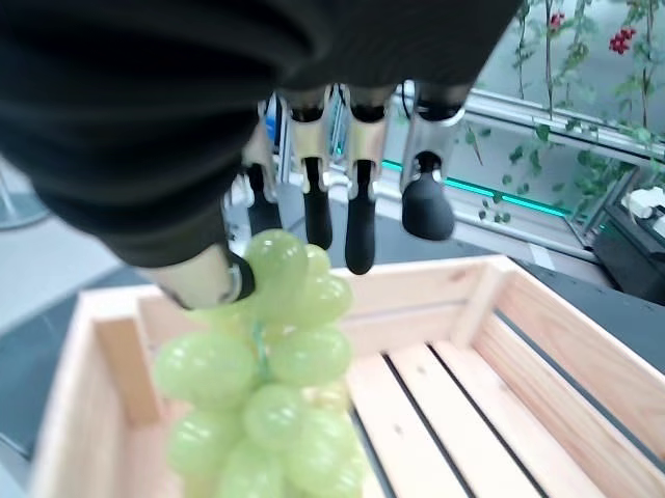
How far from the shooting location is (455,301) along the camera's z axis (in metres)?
0.362

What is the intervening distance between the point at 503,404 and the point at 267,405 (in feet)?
1.029

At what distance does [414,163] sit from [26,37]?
0.103 m

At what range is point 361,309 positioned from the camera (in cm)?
32.1

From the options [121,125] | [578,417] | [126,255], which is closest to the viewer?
[121,125]

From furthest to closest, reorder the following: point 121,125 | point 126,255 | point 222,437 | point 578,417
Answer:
point 578,417
point 222,437
point 126,255
point 121,125

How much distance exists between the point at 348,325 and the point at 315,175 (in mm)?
200

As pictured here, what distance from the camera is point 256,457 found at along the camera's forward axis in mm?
115

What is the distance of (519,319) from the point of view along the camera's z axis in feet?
1.122

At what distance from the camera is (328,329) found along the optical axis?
0.129 m

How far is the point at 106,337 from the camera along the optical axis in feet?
0.742

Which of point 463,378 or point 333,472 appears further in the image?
point 463,378

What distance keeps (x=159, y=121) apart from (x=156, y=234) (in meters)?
0.020

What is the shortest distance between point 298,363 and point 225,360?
26 mm

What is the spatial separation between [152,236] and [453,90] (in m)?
0.083

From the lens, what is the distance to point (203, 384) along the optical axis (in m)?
0.113

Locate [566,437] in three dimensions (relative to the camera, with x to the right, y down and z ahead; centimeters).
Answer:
(22.8, 15.7, 29.8)

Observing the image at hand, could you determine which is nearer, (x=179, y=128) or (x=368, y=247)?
(x=179, y=128)

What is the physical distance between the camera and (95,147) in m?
0.048

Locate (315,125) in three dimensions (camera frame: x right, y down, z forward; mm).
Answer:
(0, -59, 139)

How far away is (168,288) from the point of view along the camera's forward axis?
0.269 ft

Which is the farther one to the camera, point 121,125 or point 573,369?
point 573,369

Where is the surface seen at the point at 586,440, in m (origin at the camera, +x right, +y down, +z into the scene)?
(0.234, 0.153, 0.284)
